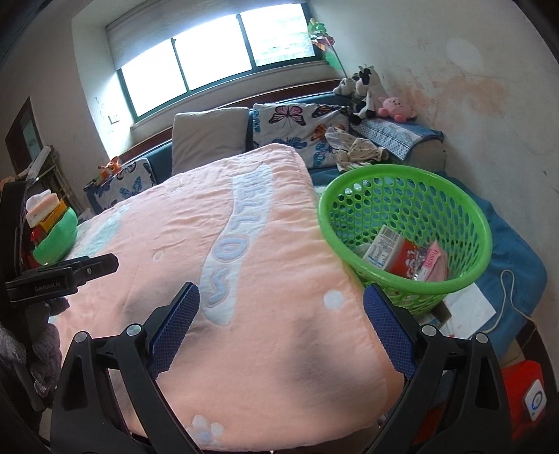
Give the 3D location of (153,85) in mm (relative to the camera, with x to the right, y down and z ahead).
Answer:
(-1307, -1435, 1579)

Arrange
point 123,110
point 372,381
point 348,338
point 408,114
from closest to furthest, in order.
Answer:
1. point 372,381
2. point 348,338
3. point 408,114
4. point 123,110

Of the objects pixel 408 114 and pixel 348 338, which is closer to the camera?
pixel 348 338

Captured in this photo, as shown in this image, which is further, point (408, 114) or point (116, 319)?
point (408, 114)

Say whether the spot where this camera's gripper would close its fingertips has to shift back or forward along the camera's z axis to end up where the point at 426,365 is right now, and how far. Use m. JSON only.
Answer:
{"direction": "back", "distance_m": 0.082}

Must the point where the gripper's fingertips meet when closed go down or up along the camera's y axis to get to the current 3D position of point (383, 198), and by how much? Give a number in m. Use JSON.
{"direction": "up", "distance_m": 0.088}

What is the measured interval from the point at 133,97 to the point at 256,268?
2.46m

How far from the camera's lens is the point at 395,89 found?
95.0 centimetres

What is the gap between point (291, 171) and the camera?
1.452 feet

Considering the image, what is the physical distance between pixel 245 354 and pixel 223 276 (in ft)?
0.37

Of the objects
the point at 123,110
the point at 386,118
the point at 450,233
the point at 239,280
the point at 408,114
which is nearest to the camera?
the point at 239,280

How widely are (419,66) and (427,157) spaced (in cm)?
48.4

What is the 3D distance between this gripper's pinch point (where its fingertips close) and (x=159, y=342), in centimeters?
8.0

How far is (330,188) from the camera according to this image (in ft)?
1.07

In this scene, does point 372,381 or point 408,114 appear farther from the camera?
point 408,114

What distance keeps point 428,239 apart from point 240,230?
364 mm

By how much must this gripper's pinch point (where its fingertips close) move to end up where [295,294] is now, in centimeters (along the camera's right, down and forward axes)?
(1.5, 3.6, 8.9)

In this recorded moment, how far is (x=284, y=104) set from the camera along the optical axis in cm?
115.6

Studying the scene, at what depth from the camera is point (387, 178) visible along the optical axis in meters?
0.36

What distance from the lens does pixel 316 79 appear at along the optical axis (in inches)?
66.02

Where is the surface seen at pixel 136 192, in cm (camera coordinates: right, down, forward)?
(-98.9, -22.5, 123.3)

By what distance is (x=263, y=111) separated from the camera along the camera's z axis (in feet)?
3.80

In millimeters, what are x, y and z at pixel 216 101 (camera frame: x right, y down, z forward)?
(-590, -1143, 1692)

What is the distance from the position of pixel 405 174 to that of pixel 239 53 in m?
2.10

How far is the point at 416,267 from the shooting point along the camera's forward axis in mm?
285

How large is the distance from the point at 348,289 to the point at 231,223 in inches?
8.77

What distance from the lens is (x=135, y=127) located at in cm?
166.2
